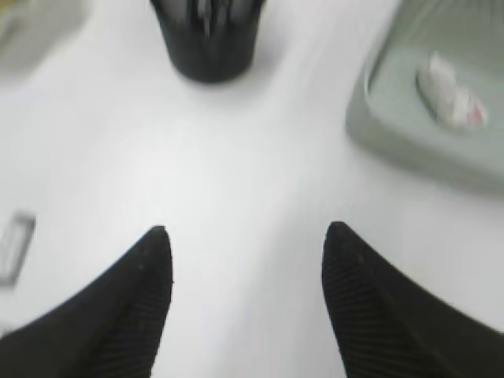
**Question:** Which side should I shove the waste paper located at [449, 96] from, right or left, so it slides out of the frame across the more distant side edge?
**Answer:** Right.

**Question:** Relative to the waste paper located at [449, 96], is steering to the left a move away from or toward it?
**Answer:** Away from.

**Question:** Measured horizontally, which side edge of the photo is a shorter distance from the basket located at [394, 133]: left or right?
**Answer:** Right.

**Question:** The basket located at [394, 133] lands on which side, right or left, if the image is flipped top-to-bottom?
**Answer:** Right.

